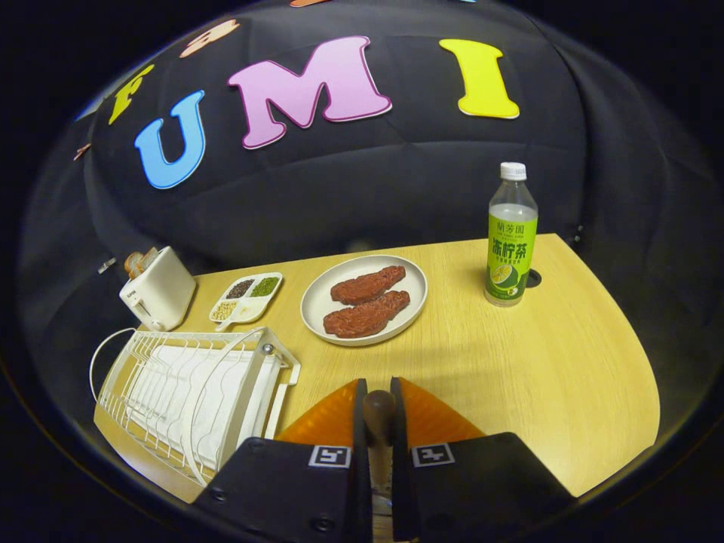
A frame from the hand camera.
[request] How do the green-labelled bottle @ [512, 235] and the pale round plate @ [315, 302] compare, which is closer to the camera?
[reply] The green-labelled bottle.
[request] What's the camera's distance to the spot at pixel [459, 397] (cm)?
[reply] 20.9 cm.
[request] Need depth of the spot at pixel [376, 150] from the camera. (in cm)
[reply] 46.7 cm.
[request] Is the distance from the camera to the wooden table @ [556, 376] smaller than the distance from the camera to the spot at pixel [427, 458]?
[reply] No.
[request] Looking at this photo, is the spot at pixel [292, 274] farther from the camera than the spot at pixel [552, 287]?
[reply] Yes.
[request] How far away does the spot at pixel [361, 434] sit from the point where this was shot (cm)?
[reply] 7.9 cm.
